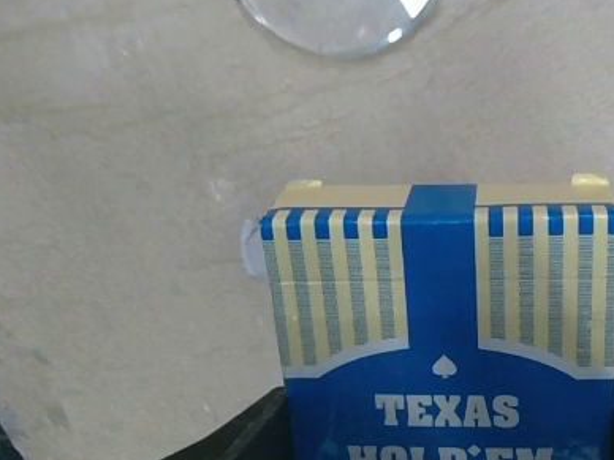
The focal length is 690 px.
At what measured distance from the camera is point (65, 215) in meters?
0.232

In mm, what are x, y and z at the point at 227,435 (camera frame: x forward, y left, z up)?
(113, 12, -32)

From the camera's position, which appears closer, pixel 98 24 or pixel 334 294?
pixel 334 294

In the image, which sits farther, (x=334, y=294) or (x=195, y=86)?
(x=195, y=86)

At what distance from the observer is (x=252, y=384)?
224 millimetres

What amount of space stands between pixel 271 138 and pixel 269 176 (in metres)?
0.011

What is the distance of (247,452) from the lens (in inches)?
4.08

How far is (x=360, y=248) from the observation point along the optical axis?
115mm

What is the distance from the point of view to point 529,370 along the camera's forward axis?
0.115 metres

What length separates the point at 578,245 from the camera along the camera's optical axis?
0.106 m

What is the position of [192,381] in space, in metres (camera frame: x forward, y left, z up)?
(0.229, 0.034, -0.048)

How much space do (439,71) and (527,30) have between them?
0.028 m

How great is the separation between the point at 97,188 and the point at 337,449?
5.21 inches

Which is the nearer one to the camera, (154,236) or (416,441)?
(416,441)

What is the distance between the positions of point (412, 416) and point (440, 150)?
9.8cm

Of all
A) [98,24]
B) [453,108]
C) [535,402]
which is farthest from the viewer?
[98,24]

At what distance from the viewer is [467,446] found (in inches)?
4.80

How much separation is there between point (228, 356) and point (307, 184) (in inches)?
4.03

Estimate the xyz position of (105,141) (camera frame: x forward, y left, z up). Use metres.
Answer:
(0.226, 0.059, 0.027)

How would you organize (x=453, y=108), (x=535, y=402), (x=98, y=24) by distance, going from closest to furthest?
1. (x=535, y=402)
2. (x=453, y=108)
3. (x=98, y=24)

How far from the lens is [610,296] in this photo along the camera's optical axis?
0.352 ft

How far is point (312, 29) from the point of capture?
20.4cm
